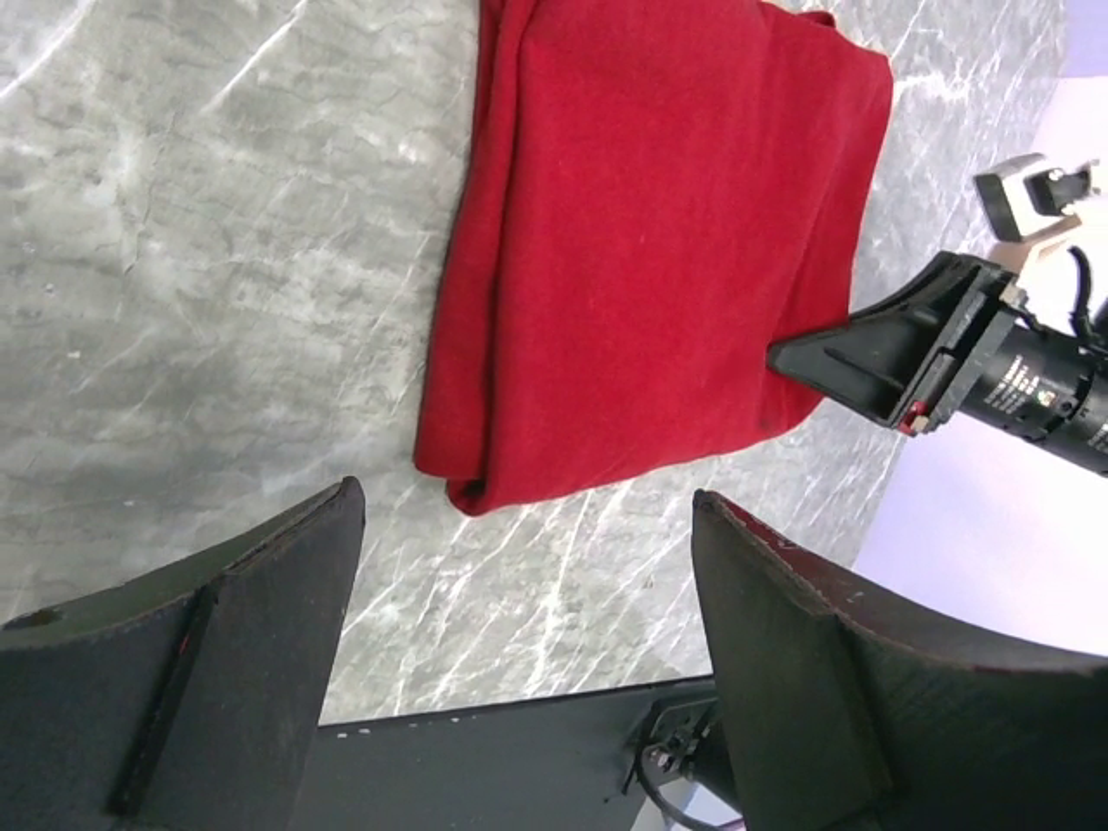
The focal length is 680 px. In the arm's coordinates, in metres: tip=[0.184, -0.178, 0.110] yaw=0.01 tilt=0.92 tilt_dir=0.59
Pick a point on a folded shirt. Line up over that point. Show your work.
Folded shirt: at (658, 225)
Where the gripper would land: (298, 383)
Error right in the picture ≈ 0.148 m
Error up in the picture ≈ 0.036 m
Picture right, in the arm's axes = (cos(yaw), sin(yaw)) = (cos(0.01), sin(0.01)) = (1.000, 0.010)
Picture up, in the arm's axes = (-sin(yaw), cos(yaw)) = (-0.010, 1.000)
Move = error right × picture right + error up × picture up = 0.148 × (1.000, 0.010) + 0.036 × (-0.010, 1.000) = (0.148, 0.037) m
Target = tip + move = (0.184, -0.178) + (0.148, 0.037) = (0.332, -0.141) m
Length of the move = √(0.148² + 0.037²) = 0.153 m
Lined up to begin with (within 0.02 m)? 0.153 ≥ 0.02, so no
